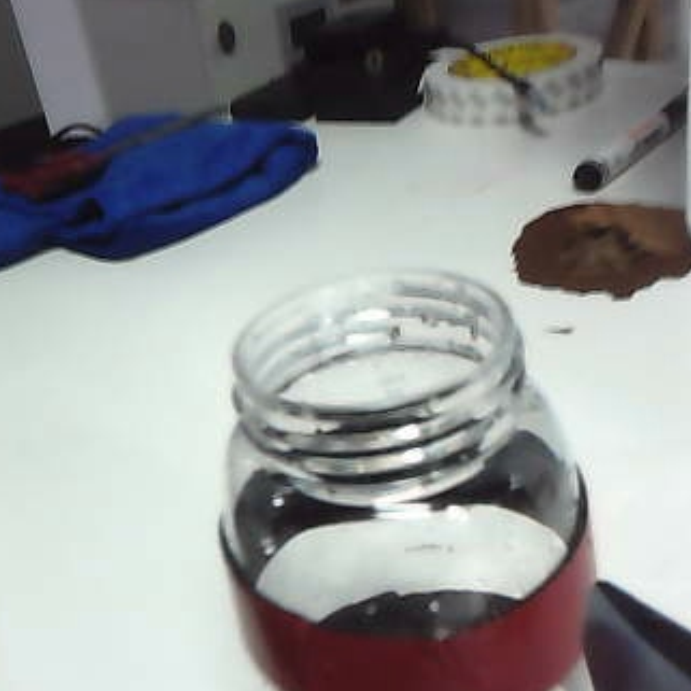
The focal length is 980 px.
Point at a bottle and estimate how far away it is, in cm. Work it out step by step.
Pixel: (410, 556)
Edge pixels: (235, 592), (591, 559)
Size in the image = √((591 − 235)² + (592 − 559)²) = 358 px
Physical size ≈ 6.0 cm
Distance from the camera = focal length × physical size ÷ size in the image = 980 × 6.0 ÷ 358 = 16.4 cm
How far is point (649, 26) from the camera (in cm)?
230.4
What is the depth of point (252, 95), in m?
0.763
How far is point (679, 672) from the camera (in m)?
0.084
